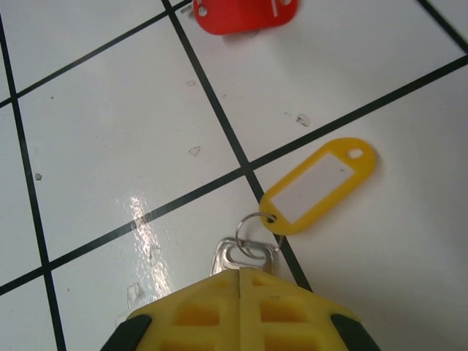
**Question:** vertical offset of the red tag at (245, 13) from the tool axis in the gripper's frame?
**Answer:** 8.2 cm up

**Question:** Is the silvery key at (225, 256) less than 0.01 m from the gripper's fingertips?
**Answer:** no

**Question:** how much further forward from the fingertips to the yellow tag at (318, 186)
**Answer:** about 3.1 cm

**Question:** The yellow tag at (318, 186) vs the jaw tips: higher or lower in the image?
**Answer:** higher

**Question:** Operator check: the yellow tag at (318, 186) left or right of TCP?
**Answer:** right

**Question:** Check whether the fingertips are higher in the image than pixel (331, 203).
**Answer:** no

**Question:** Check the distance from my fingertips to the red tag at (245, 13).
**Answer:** about 12.0 cm

